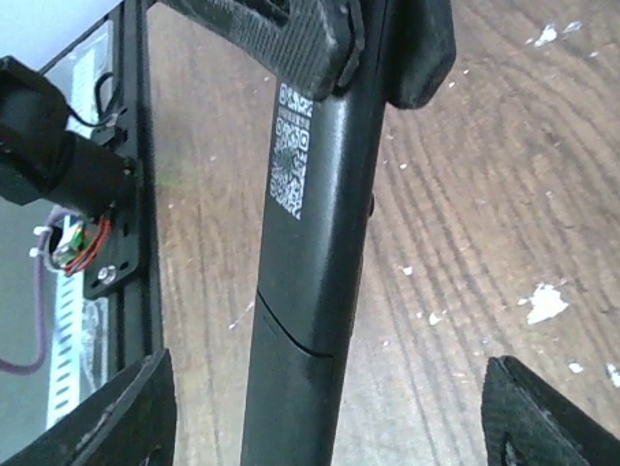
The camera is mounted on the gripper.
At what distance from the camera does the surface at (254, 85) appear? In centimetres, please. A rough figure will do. The camera is separated from the surface at (254, 85) by 45 centimetres.
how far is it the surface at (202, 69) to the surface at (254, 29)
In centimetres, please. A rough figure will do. Going straight from the surface at (202, 69) to the surface at (254, 29) covers 43 centimetres.
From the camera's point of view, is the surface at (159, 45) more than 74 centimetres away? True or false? false
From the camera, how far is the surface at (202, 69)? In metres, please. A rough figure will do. In this image, the depth of the surface at (202, 69) is roughly 0.50 metres.
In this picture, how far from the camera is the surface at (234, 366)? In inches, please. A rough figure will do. Measured from the camera, the surface at (234, 366) is 14 inches away.
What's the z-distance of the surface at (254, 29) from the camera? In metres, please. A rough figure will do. Measured from the camera, the surface at (254, 29) is 0.10 metres away.
